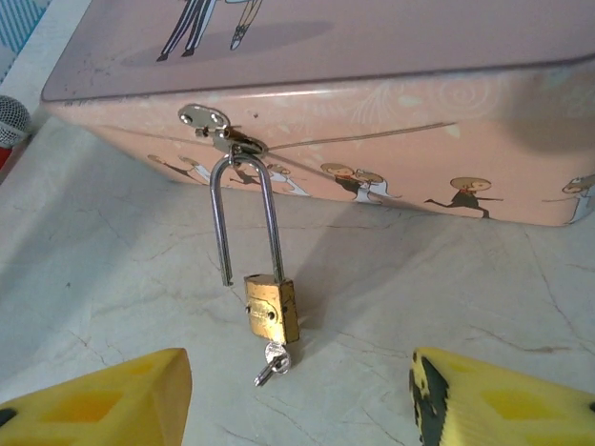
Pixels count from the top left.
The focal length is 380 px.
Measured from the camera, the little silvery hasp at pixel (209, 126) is 5.4in away.
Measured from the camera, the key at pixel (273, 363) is 6.5in away.
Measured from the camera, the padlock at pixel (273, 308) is 6.1in away.
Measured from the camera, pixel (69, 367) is 9.2in away.
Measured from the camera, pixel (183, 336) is 7.9in away.
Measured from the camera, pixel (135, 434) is 2.5in away.
